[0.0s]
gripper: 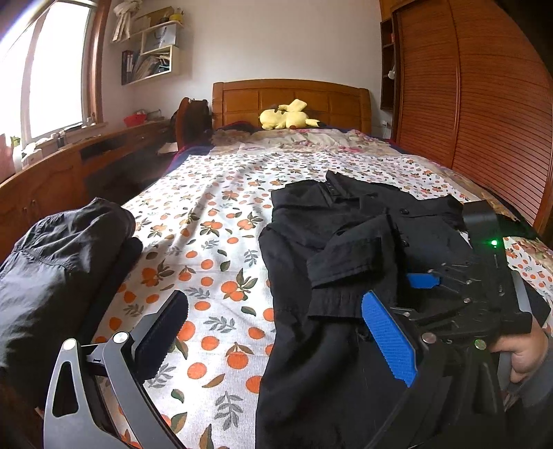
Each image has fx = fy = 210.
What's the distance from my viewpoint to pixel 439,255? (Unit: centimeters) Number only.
31.5
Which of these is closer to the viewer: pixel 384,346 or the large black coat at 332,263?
pixel 384,346
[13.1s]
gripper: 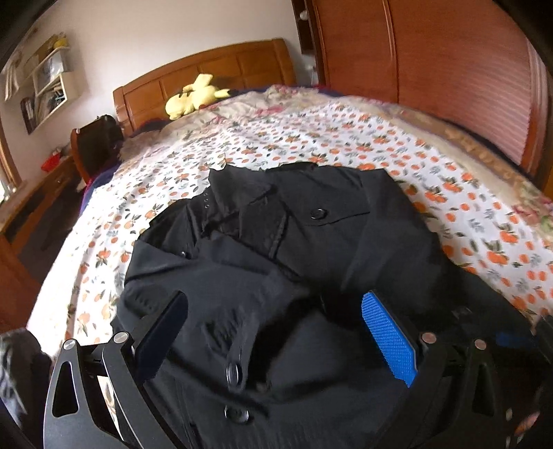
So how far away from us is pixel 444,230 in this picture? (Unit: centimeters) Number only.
26.3
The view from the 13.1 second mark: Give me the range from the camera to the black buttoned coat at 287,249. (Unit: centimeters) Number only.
29.6
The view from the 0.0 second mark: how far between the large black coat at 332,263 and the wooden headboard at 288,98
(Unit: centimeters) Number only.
189.0
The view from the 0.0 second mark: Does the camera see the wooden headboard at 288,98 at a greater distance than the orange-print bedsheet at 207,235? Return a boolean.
True
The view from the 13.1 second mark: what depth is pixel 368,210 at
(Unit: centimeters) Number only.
30.5
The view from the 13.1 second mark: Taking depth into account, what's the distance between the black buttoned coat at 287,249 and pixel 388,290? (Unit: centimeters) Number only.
15.2
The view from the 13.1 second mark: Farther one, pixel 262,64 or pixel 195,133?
pixel 262,64
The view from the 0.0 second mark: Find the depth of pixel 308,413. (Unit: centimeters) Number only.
12.1
